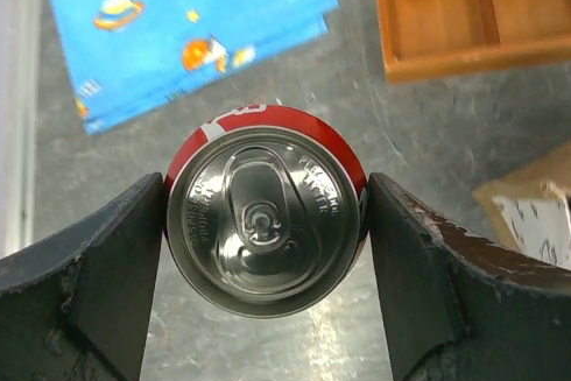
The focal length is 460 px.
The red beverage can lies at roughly 12.7 cm from the camera.
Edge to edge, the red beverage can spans 5.5 cm.
